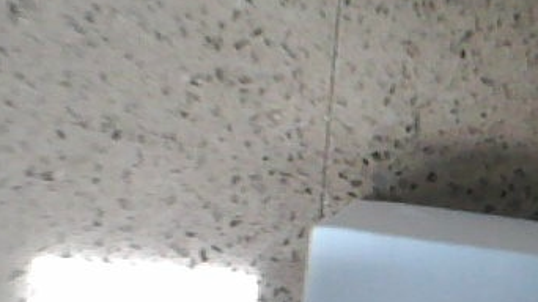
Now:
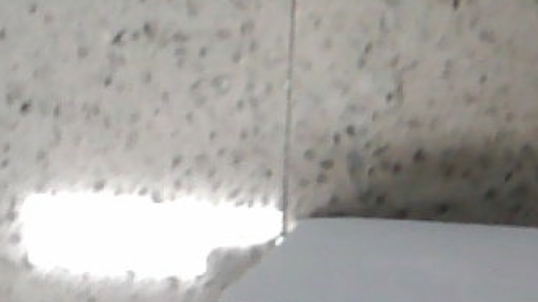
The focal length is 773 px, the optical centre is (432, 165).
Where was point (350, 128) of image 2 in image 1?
[376, 153]
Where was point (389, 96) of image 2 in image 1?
[408, 128]
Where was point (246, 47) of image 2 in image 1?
[296, 88]
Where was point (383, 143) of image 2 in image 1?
[402, 166]
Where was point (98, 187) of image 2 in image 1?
[170, 202]
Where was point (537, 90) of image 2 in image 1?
[527, 124]
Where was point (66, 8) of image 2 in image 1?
[155, 56]
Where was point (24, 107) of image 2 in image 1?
[115, 135]
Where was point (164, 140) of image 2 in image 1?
[227, 161]
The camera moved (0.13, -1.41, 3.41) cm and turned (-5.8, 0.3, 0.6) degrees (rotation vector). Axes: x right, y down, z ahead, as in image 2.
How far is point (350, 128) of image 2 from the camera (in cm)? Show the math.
Same point in image 1: (376, 153)
Lens distortion: small
With the camera's turn undone = (376, 153) rotated by (5.8, -0.3, -0.6) degrees = (371, 75)
Shift in y = 75 - 128 = -53 px
Pixels from centre = 75 - 165 = -90 px
Depth = (focal length * move down - pixels from centre * move ahead) / shift = (773 * (-1.41) - (-90) * 3.41) / (-53) = (-1089.93 - (-306.9)) / (-53) = -783.03 / (-53) = 14.8 cm
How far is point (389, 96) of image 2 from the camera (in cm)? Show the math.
Same point in image 1: (408, 128)
Lens distortion: small
With the camera's turn undone = (408, 128) rotated by (5.8, -0.3, -0.6) degrees = (403, 49)
Shift in y = 49 - 96 = -47 px
Pixels from centre = 49 - 165 = -116 px
Depth = (focal length * move down - pixels from centre * move ahead) / shift = (773 * (-1.41) - (-116) * 3.41) / (-47) = (-1089.93 - (-395.56)) / (-47) = -694.37 / (-47) = 14.8 cm
